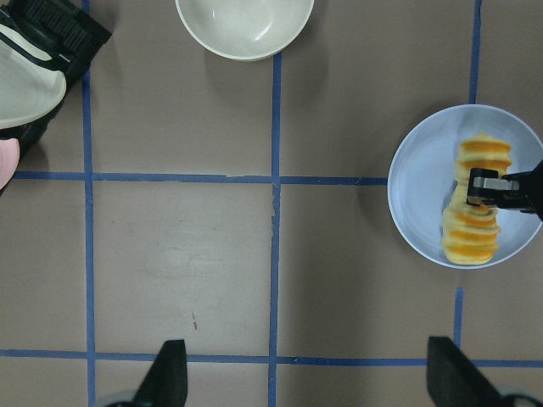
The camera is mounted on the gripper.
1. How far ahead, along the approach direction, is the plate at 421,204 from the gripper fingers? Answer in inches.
13.6 in.
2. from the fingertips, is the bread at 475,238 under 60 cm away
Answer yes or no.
Yes.
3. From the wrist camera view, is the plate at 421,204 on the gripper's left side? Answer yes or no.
No.
